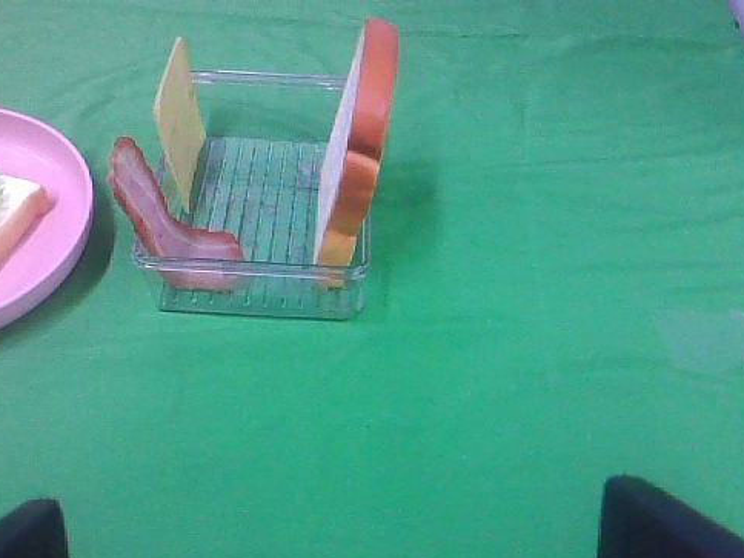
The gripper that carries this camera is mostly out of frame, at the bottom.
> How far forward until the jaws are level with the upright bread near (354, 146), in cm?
28.5 cm
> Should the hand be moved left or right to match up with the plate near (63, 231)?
left
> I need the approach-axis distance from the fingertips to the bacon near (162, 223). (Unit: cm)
34.6 cm
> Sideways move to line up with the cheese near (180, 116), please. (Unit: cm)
left by 8.6 cm
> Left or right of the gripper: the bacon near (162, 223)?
left
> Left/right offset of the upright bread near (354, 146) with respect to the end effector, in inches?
right by 0.8 in
